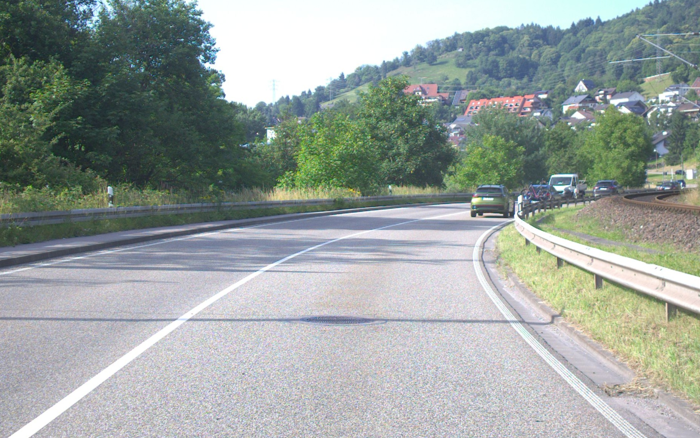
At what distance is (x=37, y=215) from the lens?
2900 centimetres

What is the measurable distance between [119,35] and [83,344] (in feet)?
107

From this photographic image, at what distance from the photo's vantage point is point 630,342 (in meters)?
12.0

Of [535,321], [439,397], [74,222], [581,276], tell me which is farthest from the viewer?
[74,222]

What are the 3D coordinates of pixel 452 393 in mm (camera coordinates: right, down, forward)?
(788, 1323, 10046)

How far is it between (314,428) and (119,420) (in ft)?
4.39

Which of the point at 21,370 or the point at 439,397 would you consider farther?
the point at 21,370

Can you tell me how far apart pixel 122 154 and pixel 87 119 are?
159 cm

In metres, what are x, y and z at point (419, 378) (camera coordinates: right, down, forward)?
(0.57, 1.30, 10.72)

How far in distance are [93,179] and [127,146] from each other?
5.79 m

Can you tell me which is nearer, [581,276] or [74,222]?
[581,276]

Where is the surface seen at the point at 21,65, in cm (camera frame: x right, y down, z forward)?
(-934, -431, 3712)

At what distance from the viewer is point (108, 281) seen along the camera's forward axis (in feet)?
65.0

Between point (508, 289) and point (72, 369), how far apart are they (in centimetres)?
1054

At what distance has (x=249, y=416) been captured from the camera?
8.93 metres

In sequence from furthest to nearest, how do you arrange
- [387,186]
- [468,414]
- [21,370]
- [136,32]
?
[387,186] > [136,32] > [21,370] > [468,414]

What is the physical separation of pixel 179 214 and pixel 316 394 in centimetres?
3140

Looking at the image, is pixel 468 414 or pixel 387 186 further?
pixel 387 186

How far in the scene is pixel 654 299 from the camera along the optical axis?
14.2m

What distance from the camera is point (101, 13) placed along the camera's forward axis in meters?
44.4

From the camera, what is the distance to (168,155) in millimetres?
49335

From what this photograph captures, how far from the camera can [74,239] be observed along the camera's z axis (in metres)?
30.1

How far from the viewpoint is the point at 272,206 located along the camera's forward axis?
53020 millimetres
